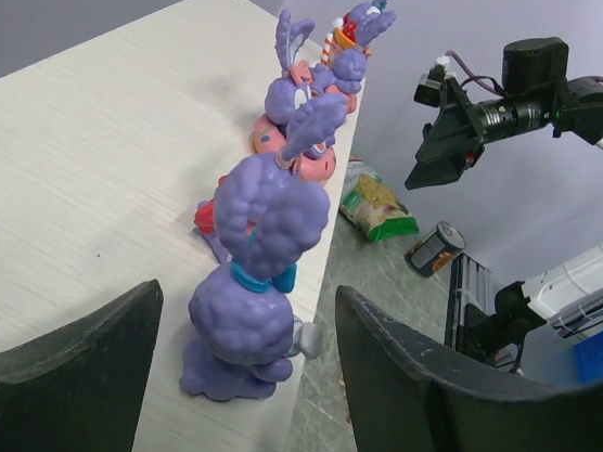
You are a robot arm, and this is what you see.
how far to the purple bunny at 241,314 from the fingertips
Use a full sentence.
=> From the fingertips, the distance to the purple bunny at 241,314 comes to 2.6 centimetres.
